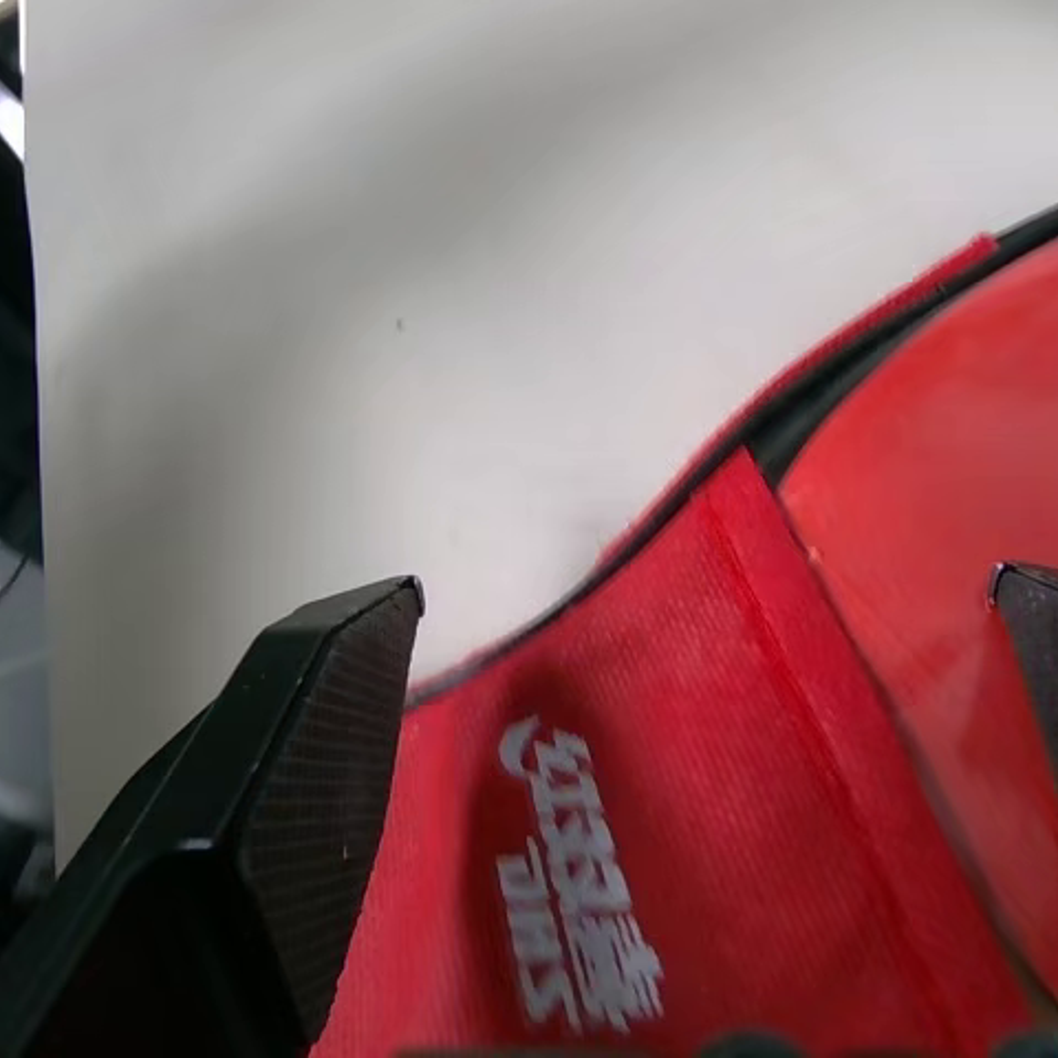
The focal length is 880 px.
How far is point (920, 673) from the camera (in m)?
0.103
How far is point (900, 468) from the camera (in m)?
0.114
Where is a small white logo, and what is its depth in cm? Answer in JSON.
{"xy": [613, 959], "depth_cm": 9.3}
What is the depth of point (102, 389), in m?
0.215
